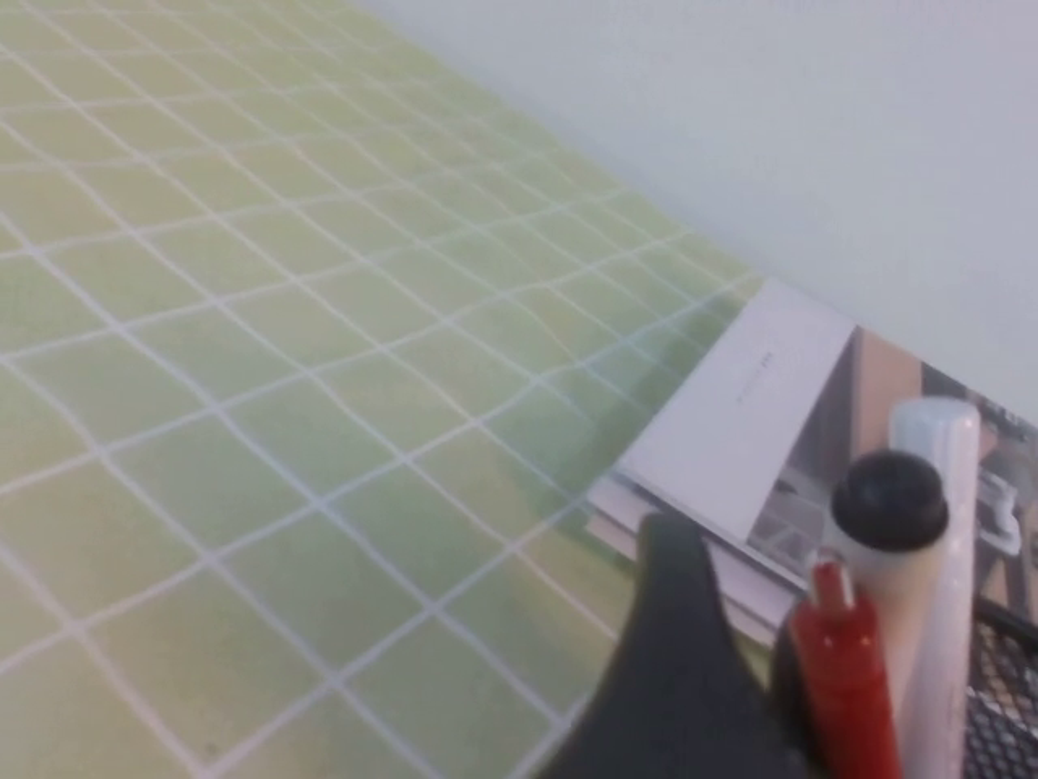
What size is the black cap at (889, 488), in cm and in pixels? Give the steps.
Real size ≈ 1.5 cm
Edge pixels: (889, 450), (889, 552)
Size in the image = 552 - 450 = 102 px
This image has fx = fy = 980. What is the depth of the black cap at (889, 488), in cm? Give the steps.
Depth = focal length * real size / size in the image = 980 * 1.5 / 102 = 14.4 cm
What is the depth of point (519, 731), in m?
0.255
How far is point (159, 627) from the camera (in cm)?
24.2
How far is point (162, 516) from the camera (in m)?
0.269
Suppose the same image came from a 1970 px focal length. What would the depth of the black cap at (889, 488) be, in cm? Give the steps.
Depth = focal length * real size / size in the image = 1970 * 1.5 / 102 = 29.0 cm
